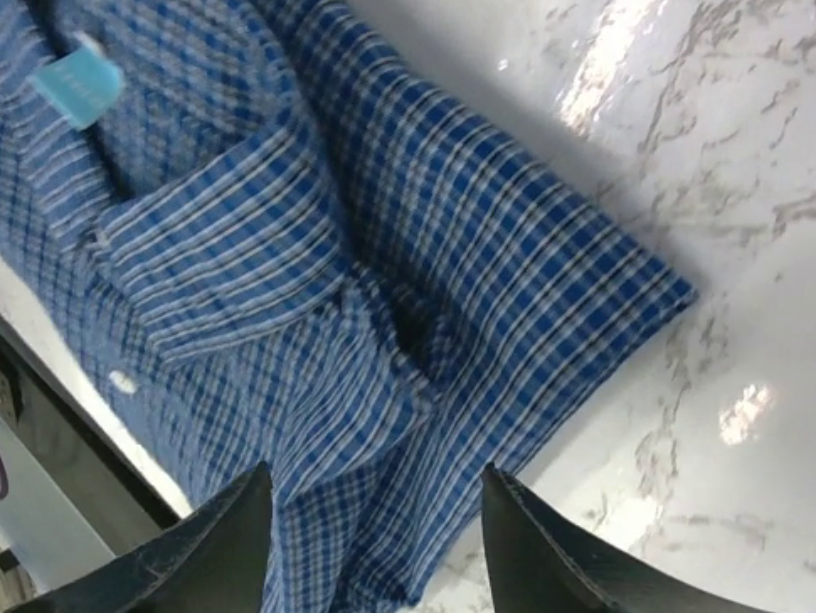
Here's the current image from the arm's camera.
1. Robot, how far forward along the approach axis is the cloth located at [328, 280] from your fingertips?
52 millimeters
2. Which one is the hand closer to, the tag located at [81, 83] or the white button located at [120, 378]?
the tag
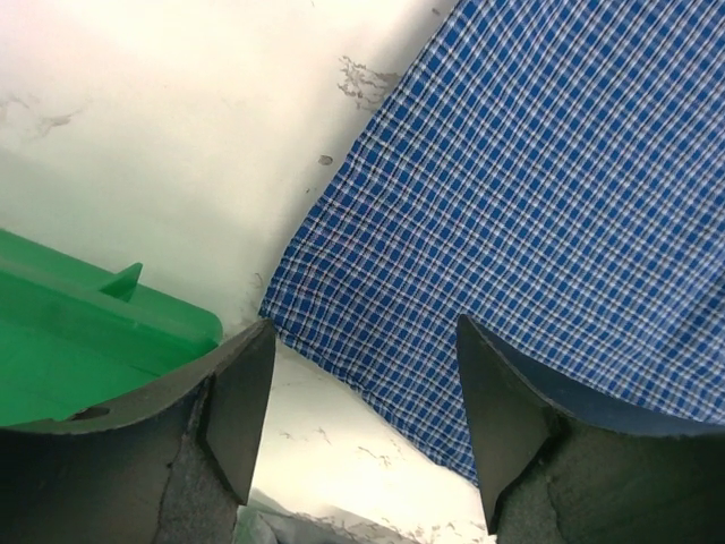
3. Robot, how far forward along the approach axis is the blue cloth located at [532, 187] from your fingertips?
59 millimeters
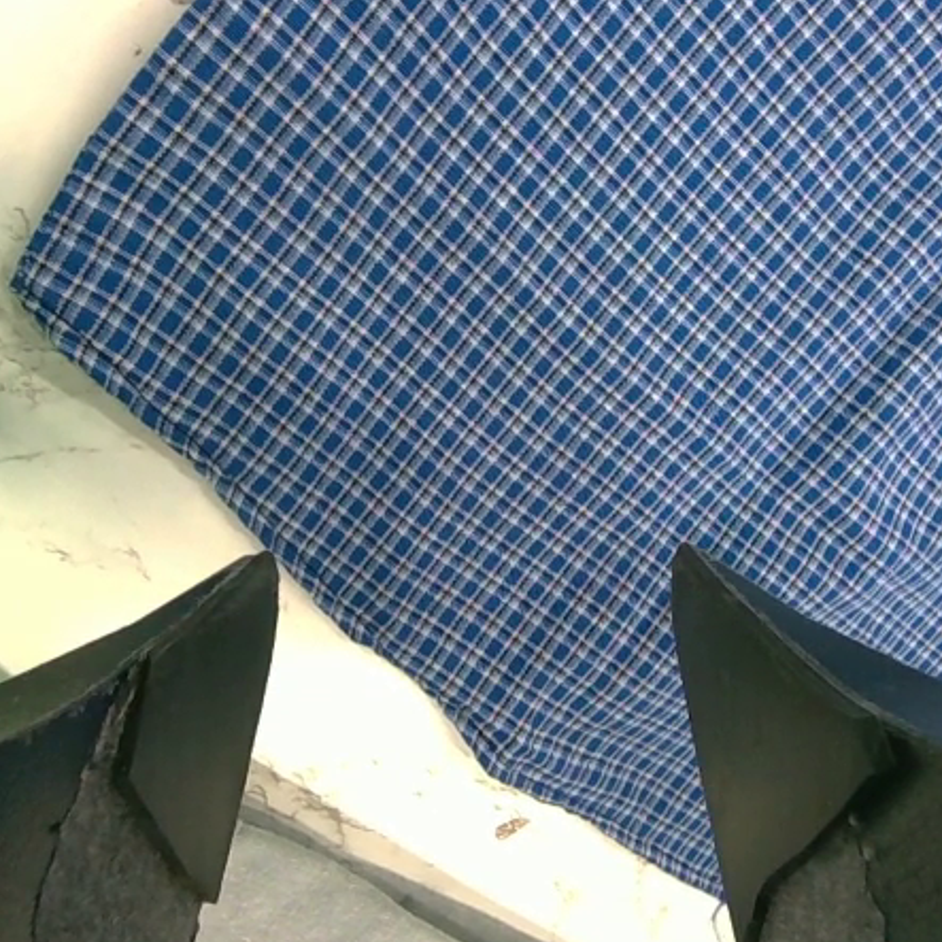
4. Robot, how far forward along the approach axis is the blue cloth located at [517, 271] from your fingertips?
72 millimeters
